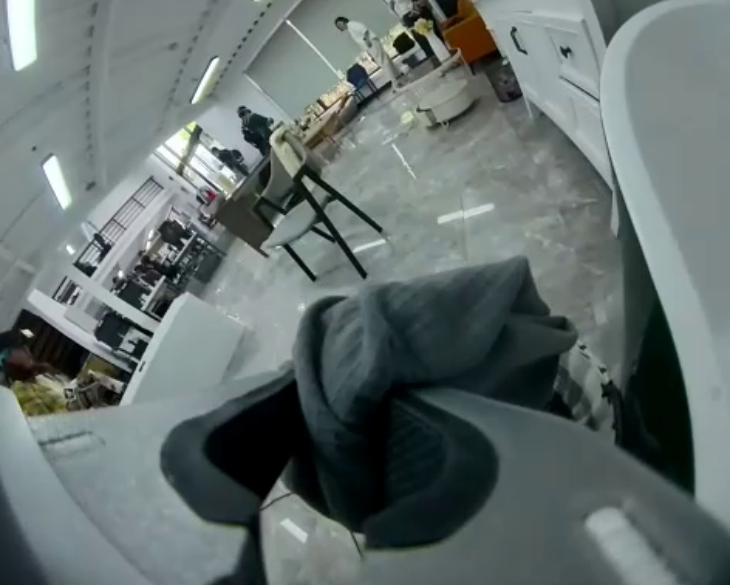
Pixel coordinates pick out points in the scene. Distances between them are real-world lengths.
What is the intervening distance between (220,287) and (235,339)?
5.642 ft

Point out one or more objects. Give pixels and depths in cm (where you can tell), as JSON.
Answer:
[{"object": "bathtub", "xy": [709, 209]}, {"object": "cloth", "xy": [429, 335], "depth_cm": 9.8}]

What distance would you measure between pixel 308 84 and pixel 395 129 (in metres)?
3.47

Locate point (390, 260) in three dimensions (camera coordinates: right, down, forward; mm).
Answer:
(138, -167, 1241)

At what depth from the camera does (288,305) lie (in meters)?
1.63

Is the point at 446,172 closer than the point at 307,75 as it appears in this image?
Yes

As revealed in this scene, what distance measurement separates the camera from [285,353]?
135.4 centimetres

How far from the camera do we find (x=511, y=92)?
3.859 ft

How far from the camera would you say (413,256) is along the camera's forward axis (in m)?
1.16

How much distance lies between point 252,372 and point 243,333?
50.1cm

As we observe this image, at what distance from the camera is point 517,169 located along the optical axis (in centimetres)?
99.0

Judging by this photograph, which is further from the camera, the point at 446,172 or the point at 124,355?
the point at 124,355

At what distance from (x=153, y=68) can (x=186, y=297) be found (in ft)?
10.61

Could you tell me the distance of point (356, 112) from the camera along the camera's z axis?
3.87 m

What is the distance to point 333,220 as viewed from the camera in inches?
74.73

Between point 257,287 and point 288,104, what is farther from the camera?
point 288,104

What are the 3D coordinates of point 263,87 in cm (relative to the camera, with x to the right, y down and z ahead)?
(-213.5, -454.5, 366.8)

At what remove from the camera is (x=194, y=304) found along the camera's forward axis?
1.54 metres
